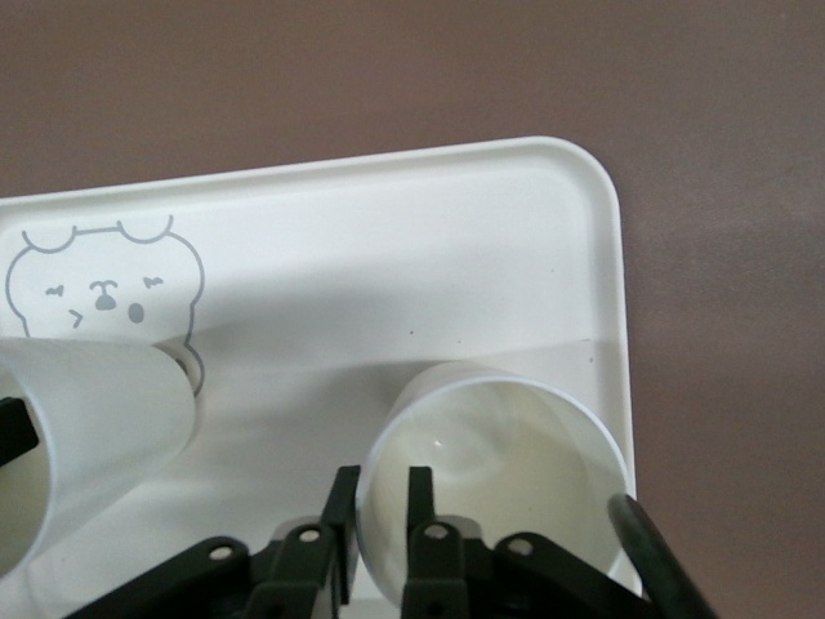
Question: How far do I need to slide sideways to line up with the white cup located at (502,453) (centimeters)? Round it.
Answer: 5cm to the right

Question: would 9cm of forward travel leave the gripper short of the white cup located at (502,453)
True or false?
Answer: false

